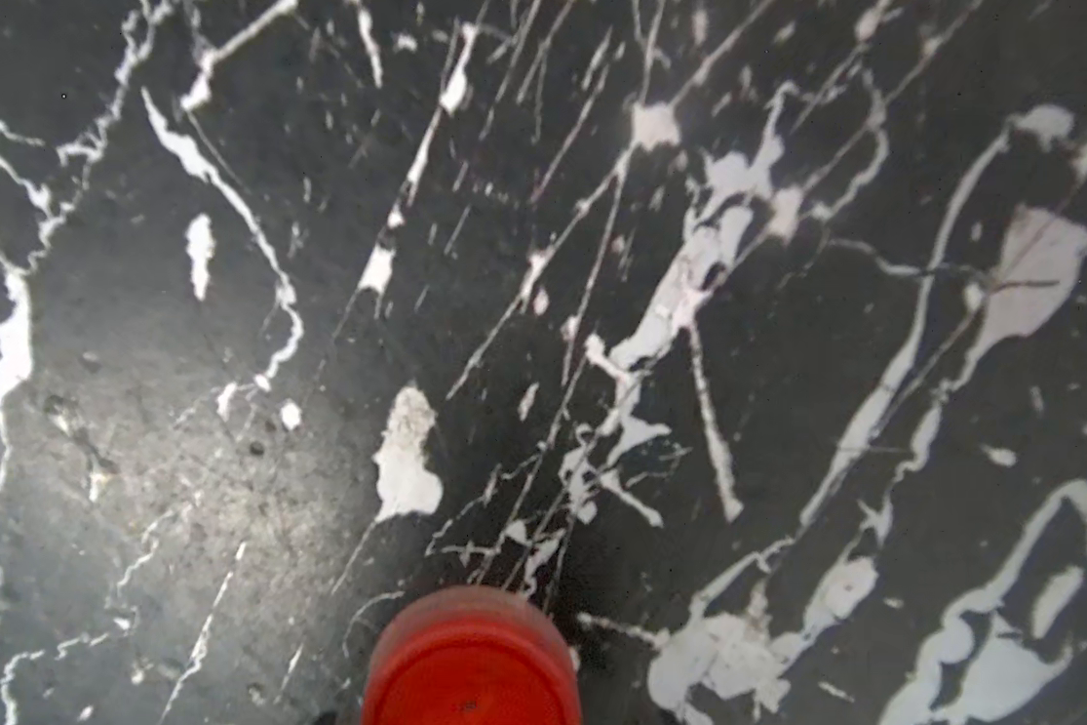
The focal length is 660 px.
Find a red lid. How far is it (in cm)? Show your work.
Pixel: (473, 696)
Endpoints: (363, 712), (579, 712)
Size in the image = 579 - 363 = 216 px
Actual size ≈ 2.9 cm
Distance = focal length · actual size / size in the image = 660 · 2.9 / 216 = 8.9 cm
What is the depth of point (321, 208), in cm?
9.2
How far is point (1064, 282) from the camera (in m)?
0.097
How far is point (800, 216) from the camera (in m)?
0.094
